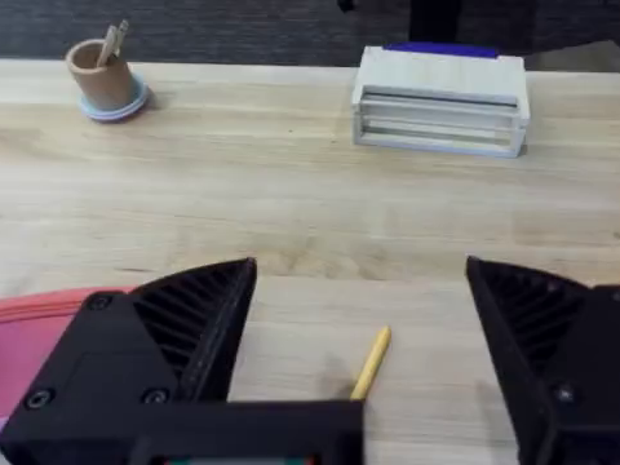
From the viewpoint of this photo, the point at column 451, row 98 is 19.5 in away.
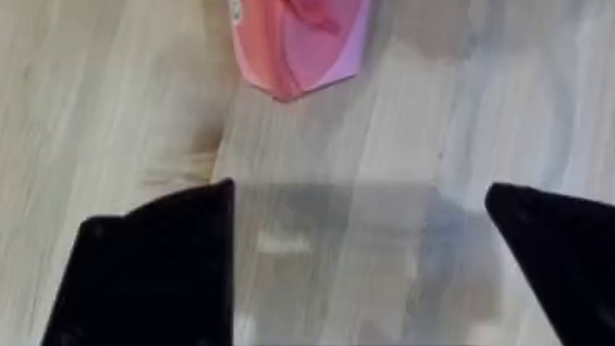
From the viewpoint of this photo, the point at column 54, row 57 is 14.6 in away.
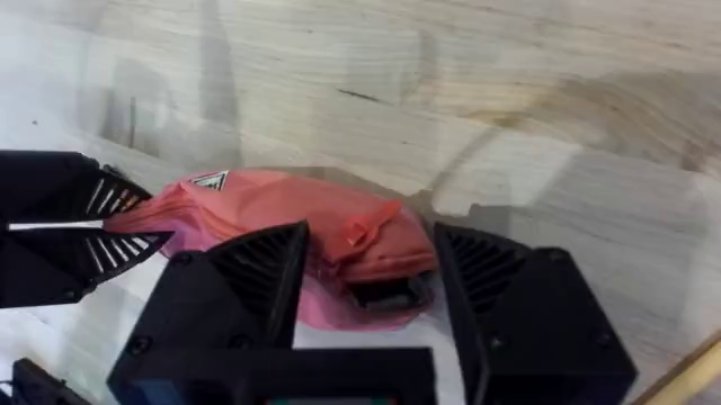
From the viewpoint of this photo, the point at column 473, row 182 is 9.8 in away.
